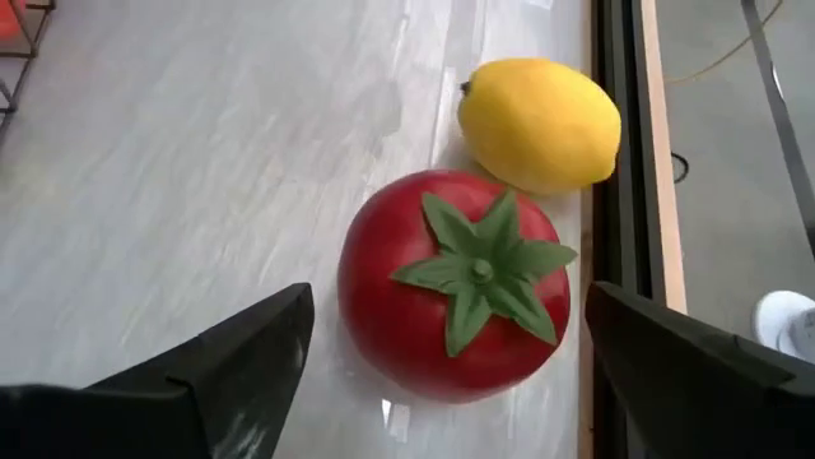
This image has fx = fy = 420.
To slide the tomato at pixel (395, 313) away from the lemon, which way do I push it, left or right, from the camera's view?
[1] right
[2] left
-> [2]
From which side should air be blown at the lemon to move it away from the photo's middle, left or right?
[1] right
[2] left
-> [2]
Would the tomato at pixel (395, 313) need a longer hook than the lemon to pull it in to the camera?
[1] yes
[2] no
-> [2]
Pulled directly away from the camera, would the tomato at pixel (395, 313) lead the way ahead of the lemon?
[1] yes
[2] no
-> [2]
